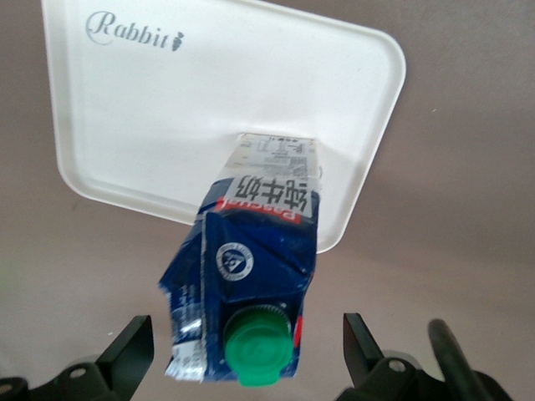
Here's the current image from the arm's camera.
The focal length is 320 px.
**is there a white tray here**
yes

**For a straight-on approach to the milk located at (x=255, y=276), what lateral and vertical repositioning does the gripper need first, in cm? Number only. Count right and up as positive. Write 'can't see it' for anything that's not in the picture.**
(0.4, 2.8)

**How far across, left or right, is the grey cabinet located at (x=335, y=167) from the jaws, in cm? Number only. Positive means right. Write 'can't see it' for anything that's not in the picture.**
can't see it

